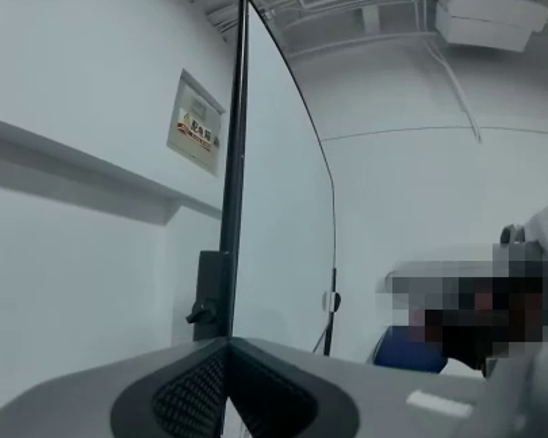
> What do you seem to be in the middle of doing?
It isn't clear, but my gripper seems to be positioned at the bottom of a tall upright panel, perhaps to hold or move it.
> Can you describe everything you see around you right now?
I'm looking up past a dark gripper at a white-walled room, with a tall, thin, pale panel with a dark edge standing upright in front of me. A box with a label is on the wall to the left, and pipes and a white unit are up by the ceiling. At the right there is a blurred-out area, with something dark blue near it.
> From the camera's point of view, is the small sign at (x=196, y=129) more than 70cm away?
Yes.
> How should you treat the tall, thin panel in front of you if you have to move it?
Grip it gently by its edge and move it slowly, keeping it upright so that it doesn't tip, bend or hit the wall.
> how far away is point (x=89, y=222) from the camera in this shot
Somewhere near 58.4cm.
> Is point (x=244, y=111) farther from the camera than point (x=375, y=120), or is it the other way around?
The more distant is point (x=375, y=120).
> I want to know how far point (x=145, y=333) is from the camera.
The depth is 75.2cm.
